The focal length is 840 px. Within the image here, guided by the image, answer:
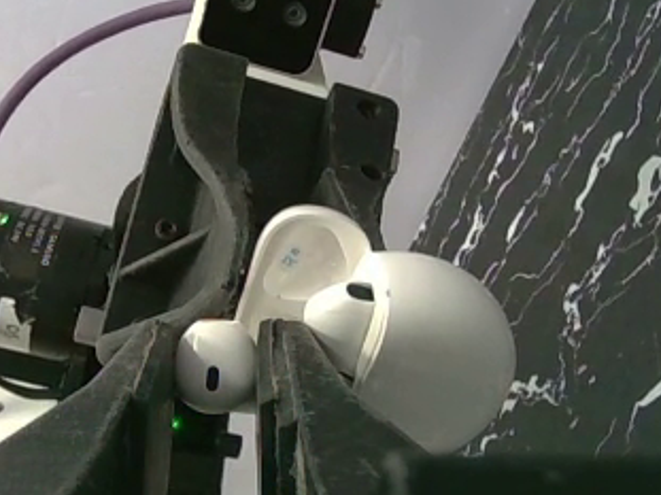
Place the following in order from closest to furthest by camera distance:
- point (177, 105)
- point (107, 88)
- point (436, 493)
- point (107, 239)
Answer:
1. point (436, 493)
2. point (177, 105)
3. point (107, 239)
4. point (107, 88)

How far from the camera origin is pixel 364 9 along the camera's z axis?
294 mm

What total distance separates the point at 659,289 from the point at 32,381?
0.296 metres

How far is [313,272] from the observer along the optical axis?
15.2 cm

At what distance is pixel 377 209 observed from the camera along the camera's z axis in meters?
0.217

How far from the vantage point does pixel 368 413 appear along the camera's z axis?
9.8 centimetres

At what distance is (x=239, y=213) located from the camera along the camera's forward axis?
0.571 feet

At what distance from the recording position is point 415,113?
2.359 feet

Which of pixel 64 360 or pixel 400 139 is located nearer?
pixel 64 360

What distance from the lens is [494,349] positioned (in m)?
0.148

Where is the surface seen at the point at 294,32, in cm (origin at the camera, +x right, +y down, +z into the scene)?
(-1.3, -7.4, 28.6)

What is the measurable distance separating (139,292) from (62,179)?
0.518m

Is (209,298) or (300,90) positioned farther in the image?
(300,90)

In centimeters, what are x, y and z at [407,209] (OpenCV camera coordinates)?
(6.6, -3.4, 74.5)

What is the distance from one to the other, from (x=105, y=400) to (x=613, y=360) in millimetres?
377

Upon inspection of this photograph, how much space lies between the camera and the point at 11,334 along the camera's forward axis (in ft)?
0.992

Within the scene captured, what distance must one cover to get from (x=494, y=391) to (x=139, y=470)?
87mm

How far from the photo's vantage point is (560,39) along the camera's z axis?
1.995ft

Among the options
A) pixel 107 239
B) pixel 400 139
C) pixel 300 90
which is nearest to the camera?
pixel 300 90

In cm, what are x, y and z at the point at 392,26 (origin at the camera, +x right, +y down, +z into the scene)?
(5.0, -18.1, 69.1)

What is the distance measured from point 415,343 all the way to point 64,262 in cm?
19.8

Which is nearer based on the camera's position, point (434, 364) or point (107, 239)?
point (434, 364)

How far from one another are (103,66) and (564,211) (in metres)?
0.384
